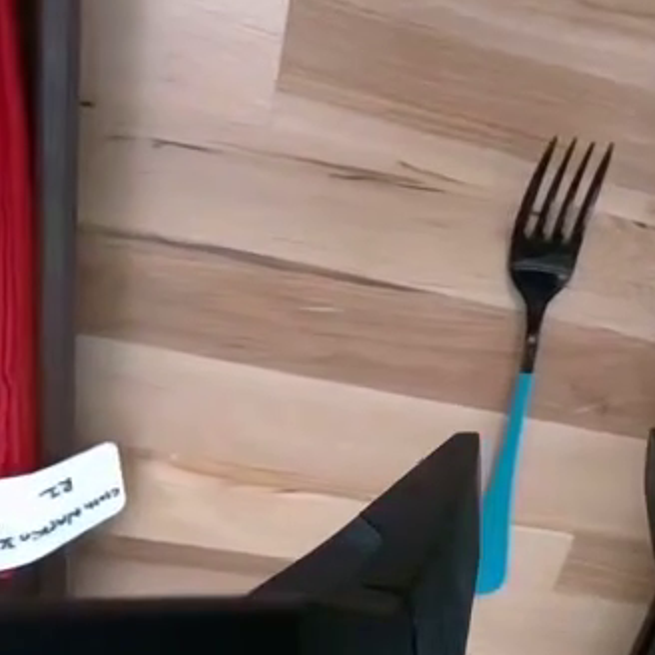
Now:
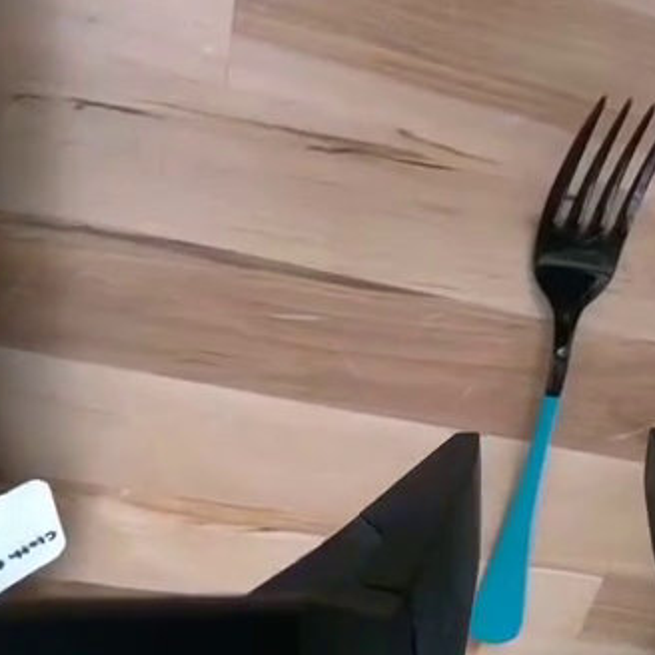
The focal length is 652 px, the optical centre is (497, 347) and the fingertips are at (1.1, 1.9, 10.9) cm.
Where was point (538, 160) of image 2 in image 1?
[508, 184]
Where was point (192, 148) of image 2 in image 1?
[241, 176]
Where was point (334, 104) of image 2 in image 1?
[351, 142]
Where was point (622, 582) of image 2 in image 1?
[591, 539]
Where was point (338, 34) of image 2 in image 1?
[356, 91]
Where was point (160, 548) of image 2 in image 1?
[200, 506]
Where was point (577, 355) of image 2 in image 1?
[545, 341]
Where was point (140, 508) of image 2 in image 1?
[185, 470]
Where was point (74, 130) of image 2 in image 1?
[153, 163]
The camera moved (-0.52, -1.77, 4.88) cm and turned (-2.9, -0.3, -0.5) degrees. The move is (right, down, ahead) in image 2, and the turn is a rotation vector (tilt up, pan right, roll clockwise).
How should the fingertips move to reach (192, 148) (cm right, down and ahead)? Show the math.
Same point in image 1: (241, 176)
Lens distortion: small
With the camera's turn undone = (241, 176) rotated by (2.9, 0.3, 0.5) degrees = (243, 138)
Parallax in x = 243 − 192 = 51 px
Pixels from centre = 243 − 497 = -254 px
Depth = (focal length × move right − pixels from centre × move ahead) / parallax = (652 × (-0.52) − (-254) × 4.88) / 51 = (-339.04 − (-1239.52)) / 51 = 900.48 / 51 = 17.7 cm
Right of the camera = (x − centre x) × depth / focal length = (192 − 497) × 17.7 / 652 = -8.3 cm
Down from the camera = (y − centre y) × depth / focal length = (148 − 347) × 17.7 / 652 = -5.4 cm
From the fingertips = (right, down, depth) − fingertips = (-8.3, -5.4, 17.7) − (1.1, 1.9, 10.9) = (-9.4, -7.3, 6.8) cm
If I closed now, would that point be between the fingertips? no
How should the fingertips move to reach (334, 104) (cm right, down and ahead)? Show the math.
Same point in image 1: (351, 142)
Lens distortion: small
With the camera's turn undone = (351, 142) rotated by (2.9, 0.3, 0.5) degrees = (354, 104)
Parallax in x = 354 − 334 = 20 px
Pixels from centre = 354 − 497 = -143 px
Depth = (focal length × move right − pixels from centre × move ahead) / parallax = (652 × (-0.52) − (-143) × 4.88) / 20 = (-339.04 − (-697.84)) / 20 = 358.8 / 20 = 17.9 cm
Right of the camera = (x − centre x) × depth / focal length = (334 − 497) × 17.9 / 652 = -4.5 cm
Down from the camera = (y − centre y) × depth / focal length = (104 − 347) × 17.9 / 652 = -6.7 cm
From the fingertips = (right, down, depth) − fingertips = (-4.5, -6.7, 17.9) − (1.1, 1.9, 10.9) = (-5.6, -8.6, 7.0) cm
If I closed now, would that point be between the fingertips? no
